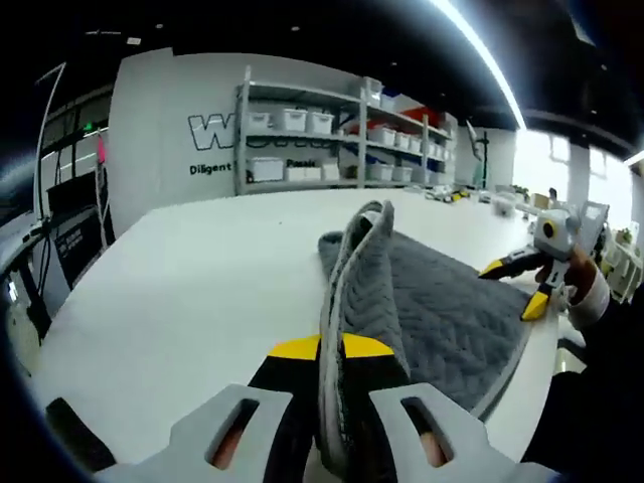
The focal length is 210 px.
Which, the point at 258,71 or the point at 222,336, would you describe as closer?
the point at 222,336

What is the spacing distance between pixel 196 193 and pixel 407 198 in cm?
233.8

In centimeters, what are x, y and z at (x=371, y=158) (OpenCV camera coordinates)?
(82.3, -150.9, 361.5)

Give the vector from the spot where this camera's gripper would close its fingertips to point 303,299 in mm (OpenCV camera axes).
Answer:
(-23, 14, 109)

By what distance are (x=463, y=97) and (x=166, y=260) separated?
520.4 cm

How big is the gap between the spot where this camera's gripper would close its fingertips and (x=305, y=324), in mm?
77

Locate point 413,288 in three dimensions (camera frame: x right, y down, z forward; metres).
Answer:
(0.105, 0.056, 0.240)

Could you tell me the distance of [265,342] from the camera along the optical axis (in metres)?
0.167

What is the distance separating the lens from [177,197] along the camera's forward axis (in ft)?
6.781

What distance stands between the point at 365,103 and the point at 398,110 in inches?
75.47

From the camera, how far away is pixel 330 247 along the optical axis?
342 millimetres

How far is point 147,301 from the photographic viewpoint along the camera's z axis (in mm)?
190

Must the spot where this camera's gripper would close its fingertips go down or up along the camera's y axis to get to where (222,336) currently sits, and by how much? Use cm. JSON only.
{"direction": "down", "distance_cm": 3.7}

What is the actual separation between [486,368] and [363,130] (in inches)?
112.15

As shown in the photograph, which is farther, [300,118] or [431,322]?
[300,118]

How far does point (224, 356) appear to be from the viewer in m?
0.145

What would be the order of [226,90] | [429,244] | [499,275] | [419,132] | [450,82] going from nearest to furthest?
1. [499,275]
2. [429,244]
3. [226,90]
4. [450,82]
5. [419,132]

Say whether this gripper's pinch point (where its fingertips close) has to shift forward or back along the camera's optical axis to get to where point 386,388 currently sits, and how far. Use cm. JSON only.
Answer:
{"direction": "back", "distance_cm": 6.2}

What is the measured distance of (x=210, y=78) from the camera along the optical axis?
1778 millimetres

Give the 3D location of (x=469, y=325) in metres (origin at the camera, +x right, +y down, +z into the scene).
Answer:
(0.146, 0.085, 0.169)

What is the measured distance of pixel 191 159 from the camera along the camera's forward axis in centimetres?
203.7

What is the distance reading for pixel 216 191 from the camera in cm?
236.0

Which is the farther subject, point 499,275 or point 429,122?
point 429,122

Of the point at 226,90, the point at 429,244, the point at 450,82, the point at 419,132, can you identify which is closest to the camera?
the point at 429,244

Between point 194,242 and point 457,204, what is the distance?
1232mm

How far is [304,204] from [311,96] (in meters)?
2.177

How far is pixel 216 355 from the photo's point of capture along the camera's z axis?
5.66 inches
